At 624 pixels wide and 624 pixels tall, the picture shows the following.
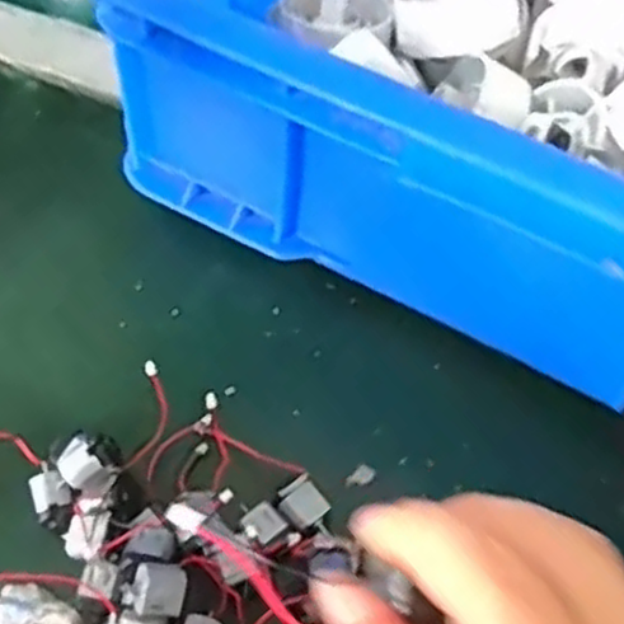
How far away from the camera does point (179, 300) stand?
45.6 centimetres

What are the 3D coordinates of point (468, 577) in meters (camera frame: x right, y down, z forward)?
(0.029, 0.049, 0.170)

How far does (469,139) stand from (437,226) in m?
0.085

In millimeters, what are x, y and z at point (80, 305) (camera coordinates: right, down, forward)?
(-114, -3, 452)

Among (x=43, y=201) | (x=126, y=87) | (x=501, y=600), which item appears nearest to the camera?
(x=501, y=600)

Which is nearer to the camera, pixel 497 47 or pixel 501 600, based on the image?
pixel 501 600

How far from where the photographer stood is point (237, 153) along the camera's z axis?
42.9cm

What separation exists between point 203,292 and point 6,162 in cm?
13.3

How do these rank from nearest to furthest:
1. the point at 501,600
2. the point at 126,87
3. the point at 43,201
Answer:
the point at 501,600
the point at 126,87
the point at 43,201

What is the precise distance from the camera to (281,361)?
44.1cm

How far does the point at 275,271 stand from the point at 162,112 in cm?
9.4

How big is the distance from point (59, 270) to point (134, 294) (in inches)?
1.66

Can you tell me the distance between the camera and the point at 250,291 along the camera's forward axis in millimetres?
458

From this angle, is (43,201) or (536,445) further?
(43,201)

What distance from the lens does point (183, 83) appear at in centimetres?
40.1

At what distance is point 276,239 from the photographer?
1.452 ft

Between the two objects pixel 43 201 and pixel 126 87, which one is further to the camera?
pixel 43 201

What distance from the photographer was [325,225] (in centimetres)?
44.1

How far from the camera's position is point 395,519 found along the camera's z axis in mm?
187

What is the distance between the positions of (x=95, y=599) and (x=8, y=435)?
9.0 cm

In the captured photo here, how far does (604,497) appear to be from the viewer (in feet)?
1.372

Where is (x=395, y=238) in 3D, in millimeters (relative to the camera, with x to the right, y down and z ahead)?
(38, -34, 437)

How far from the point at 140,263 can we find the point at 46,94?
0.120 metres
